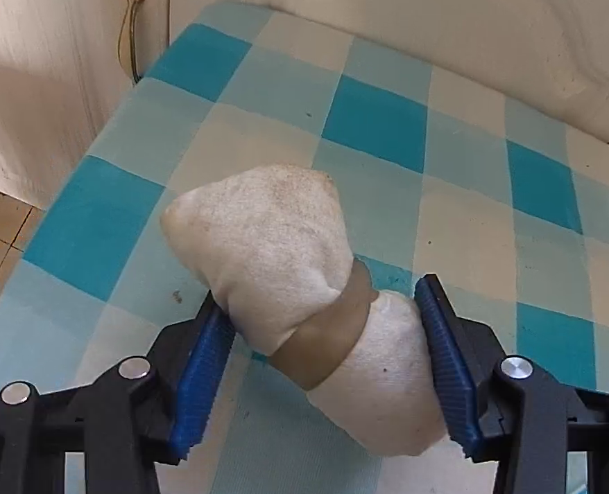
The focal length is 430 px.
**Question:** What is the distance between the camera and the point at column 99, row 387?
[a] 0.07 m
[b] 0.11 m
**Answer:** a

**Question:** What is the distance between the camera and the point at column 522, row 386?
[a] 0.01 m
[b] 0.04 m
[c] 0.07 m
[d] 0.02 m
**Answer:** c

**Question:** What is the distance between the camera and the point at column 176, row 420?
[a] 0.02 m
[b] 0.04 m
[c] 0.01 m
[d] 0.07 m
**Answer:** d

